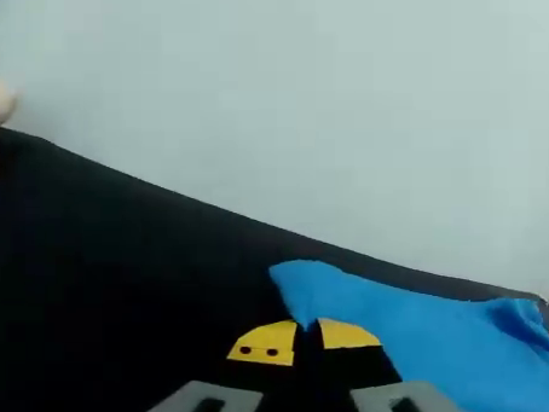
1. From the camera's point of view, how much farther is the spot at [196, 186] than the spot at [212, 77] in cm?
My estimate is 3.4cm.
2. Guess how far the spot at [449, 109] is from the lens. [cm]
It's roughly 17.4cm from the lens.
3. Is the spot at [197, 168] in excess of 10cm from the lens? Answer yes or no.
yes
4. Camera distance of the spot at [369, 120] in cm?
The camera is 17.8cm from the spot at [369, 120].
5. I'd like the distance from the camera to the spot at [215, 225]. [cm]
Somewhere near 18.6cm.
